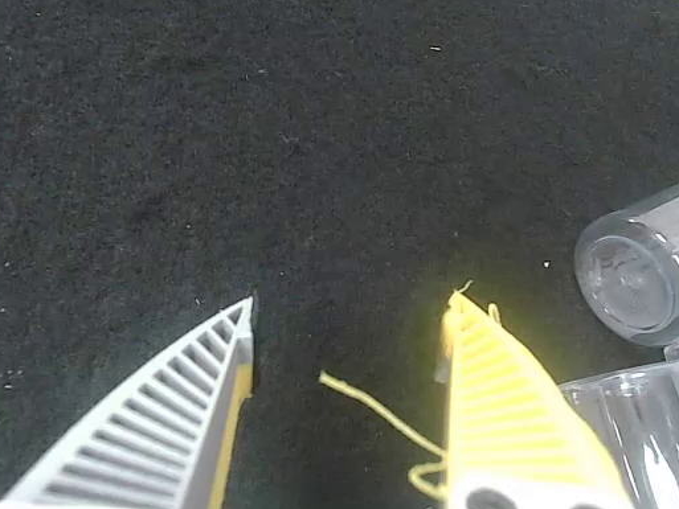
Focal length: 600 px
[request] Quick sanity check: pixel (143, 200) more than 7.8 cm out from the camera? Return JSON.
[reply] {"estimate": true}
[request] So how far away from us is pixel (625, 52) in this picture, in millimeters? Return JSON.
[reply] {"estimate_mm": 252}
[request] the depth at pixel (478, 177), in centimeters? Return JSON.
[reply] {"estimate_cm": 21.3}
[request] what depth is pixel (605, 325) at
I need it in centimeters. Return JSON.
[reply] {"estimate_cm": 19.9}
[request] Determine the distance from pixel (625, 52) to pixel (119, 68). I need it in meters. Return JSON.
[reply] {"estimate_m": 0.202}
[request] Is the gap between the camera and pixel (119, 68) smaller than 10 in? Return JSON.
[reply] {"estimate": true}
